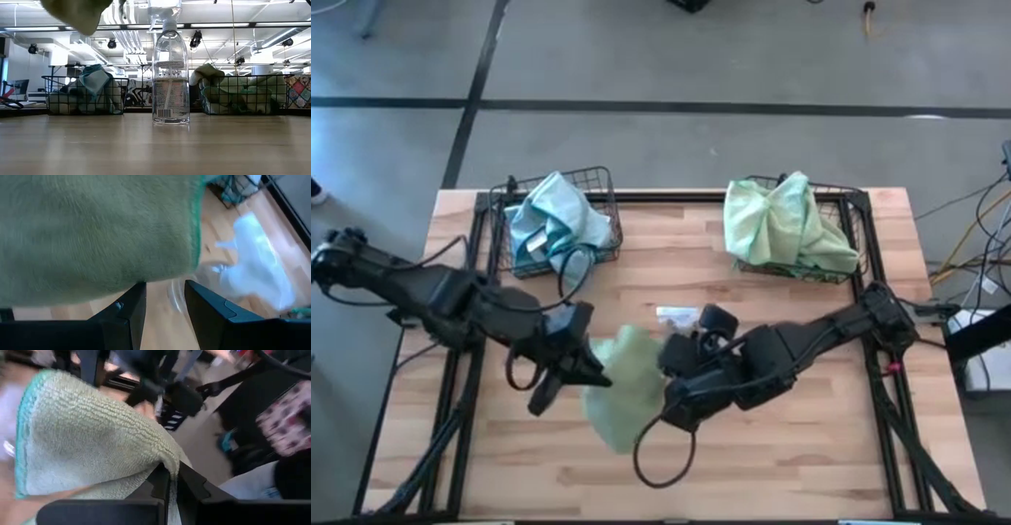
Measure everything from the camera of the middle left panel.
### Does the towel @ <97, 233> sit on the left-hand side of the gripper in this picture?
yes

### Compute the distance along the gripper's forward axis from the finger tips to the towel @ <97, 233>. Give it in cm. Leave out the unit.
0.8

